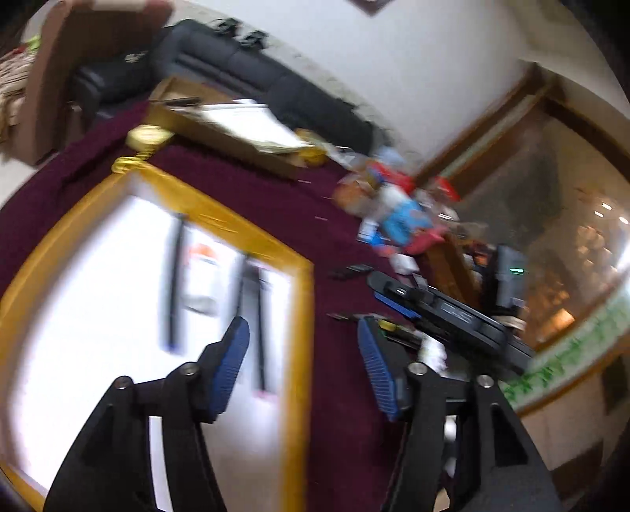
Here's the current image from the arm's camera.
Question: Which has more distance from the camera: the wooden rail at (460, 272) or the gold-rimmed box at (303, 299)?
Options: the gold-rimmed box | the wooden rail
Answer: the wooden rail

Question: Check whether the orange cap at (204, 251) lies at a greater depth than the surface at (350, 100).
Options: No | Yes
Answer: No

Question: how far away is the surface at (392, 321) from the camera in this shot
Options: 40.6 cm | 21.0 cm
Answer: 40.6 cm

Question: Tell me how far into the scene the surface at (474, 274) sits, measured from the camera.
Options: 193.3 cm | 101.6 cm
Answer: 101.6 cm

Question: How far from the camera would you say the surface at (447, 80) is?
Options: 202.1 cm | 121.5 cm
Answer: 121.5 cm

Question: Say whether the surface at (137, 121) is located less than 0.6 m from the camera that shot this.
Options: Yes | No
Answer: Yes

